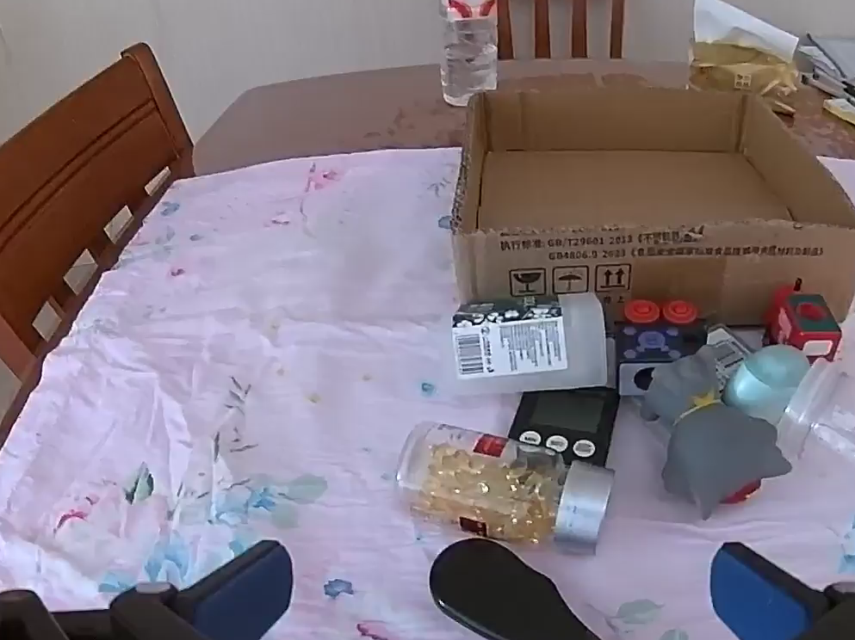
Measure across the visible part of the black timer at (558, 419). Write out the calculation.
Real span ≈ 5.1 cm
Opposite edges: (516, 411), (612, 430)
Span in pixels = sqrt((612 - 516)^2 + (430 - 411)^2) = 98 px
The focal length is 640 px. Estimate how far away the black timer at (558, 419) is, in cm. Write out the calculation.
Depth = focal length * real span / span in pixels = 640 * 5.1 / 98 = 33.3 cm
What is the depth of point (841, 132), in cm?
61.3
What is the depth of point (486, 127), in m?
0.519
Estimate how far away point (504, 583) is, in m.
0.264
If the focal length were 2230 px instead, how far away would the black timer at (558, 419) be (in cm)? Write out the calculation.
Depth = focal length * real span / span in pixels = 2230 * 5.1 / 98 = 116.1 cm
